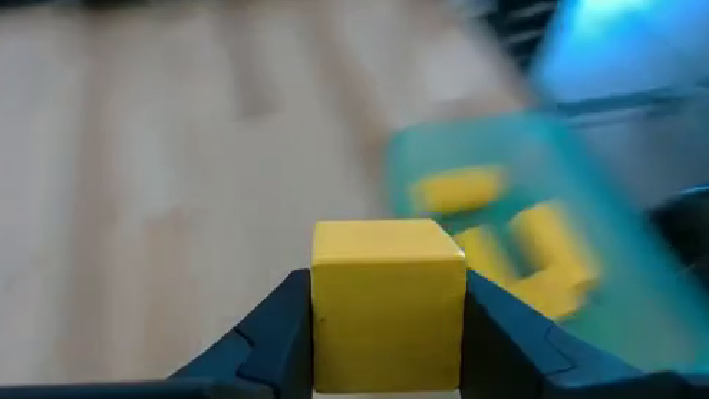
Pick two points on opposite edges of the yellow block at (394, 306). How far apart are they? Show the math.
True span: about 2.9 cm
Edges: (313, 306), (462, 306)
Span in the image = 462 - 313 = 149 px
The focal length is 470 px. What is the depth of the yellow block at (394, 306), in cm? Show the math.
Distance from the camera = focal length * true span / span in the image = 470 * 2.9 / 149 = 9.1 cm
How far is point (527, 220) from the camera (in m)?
0.319
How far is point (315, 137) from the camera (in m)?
0.385
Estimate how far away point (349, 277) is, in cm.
8.8
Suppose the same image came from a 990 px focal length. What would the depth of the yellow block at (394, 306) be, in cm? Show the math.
Distance from the camera = focal length * true span / span in the image = 990 * 2.9 / 149 = 19.3 cm
